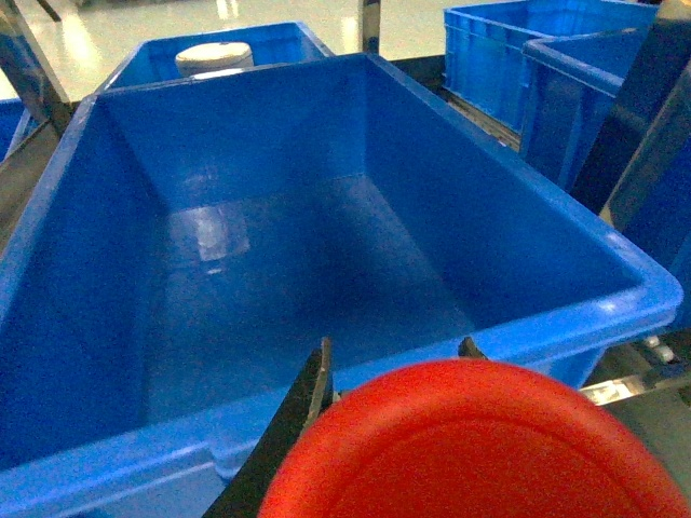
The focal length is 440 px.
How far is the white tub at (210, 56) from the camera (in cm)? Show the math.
True size ≈ 14.1 cm
Edge pixels: (176, 62), (252, 51)
Size in pixels = √((252 − 176)² + (62 − 51)²) = 77 px
Distance = focal length × true size ÷ size in pixels = 440 × 14.1 ÷ 77 = 80.6 cm
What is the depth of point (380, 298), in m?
0.454
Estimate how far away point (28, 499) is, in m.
0.147
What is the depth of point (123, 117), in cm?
51.4
